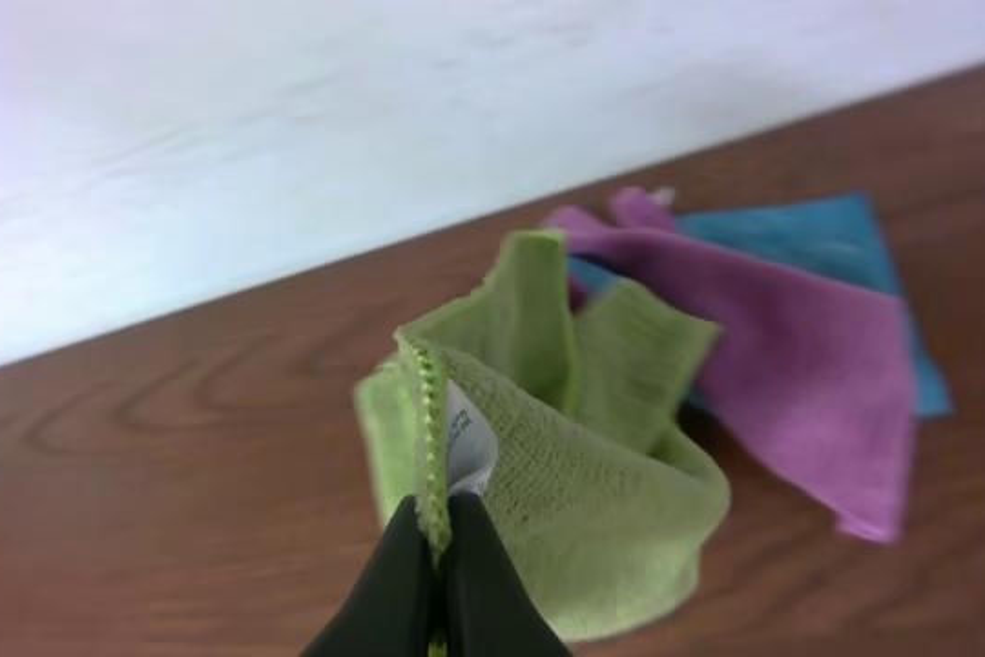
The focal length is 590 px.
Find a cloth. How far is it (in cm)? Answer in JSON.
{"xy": [803, 384], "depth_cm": 31.8}
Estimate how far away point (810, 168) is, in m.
0.44
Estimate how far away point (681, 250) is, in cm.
36.9
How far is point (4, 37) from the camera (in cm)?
41.8
